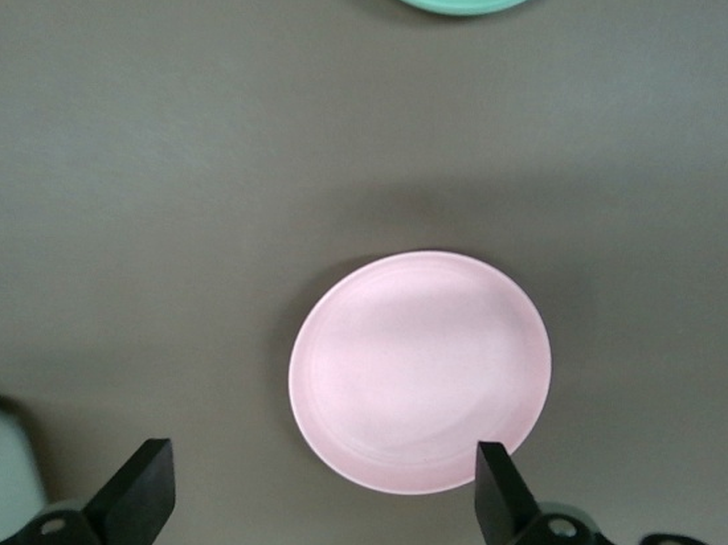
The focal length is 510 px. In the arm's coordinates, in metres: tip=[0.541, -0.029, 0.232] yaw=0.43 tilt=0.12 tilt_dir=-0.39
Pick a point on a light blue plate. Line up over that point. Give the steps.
Light blue plate: pixel (467, 0)
Going straight down, the gripper lands at: (317, 312)
Gap right in the image: about 0.110 m
Gap up in the image: about 0.217 m
Image right, in the arm's axes = (cos(yaw), sin(yaw)) = (cos(0.43), sin(0.43)) = (0.909, 0.417)
Image up, in the arm's axes = (-sin(yaw), cos(yaw)) = (-0.417, 0.909)
Move = gap right * image right + gap up * image up = 0.110 * (0.909, 0.417) + 0.217 * (-0.417, 0.909) = (0.010, 0.243) m
Target = tip + move = (0.541, -0.029) + (0.010, 0.243) = (0.551, 0.214) m
Distance to move = sqrt(0.010^2 + 0.243^2) = 0.243 m
Lined up before moving (within 0.02 m)? 0.243 >= 0.02, so no
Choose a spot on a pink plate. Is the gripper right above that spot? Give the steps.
Pink plate: pixel (421, 361)
Going straight down, the gripper lands at: (317, 312)
Gap right in the image: about 0.081 m
Gap up in the image: about -0.048 m
Image right, in the arm's axes = (cos(yaw), sin(yaw)) = (cos(0.43), sin(0.43)) = (0.909, 0.417)
Image up, in the arm's axes = (-sin(yaw), cos(yaw)) = (-0.417, 0.909)
Move = gap right * image right + gap up * image up = 0.081 * (0.909, 0.417) + (-0.048) * (-0.417, 0.909) = (0.094, -0.010) m
Target = tip + move = (0.541, -0.029) + (0.094, -0.010) = (0.635, -0.039) m
Distance to move = sqrt(0.094^2 + (-0.010)^2) = 0.095 m
Lined up (within 0.02 m)? 0.095 >= 0.02, so no
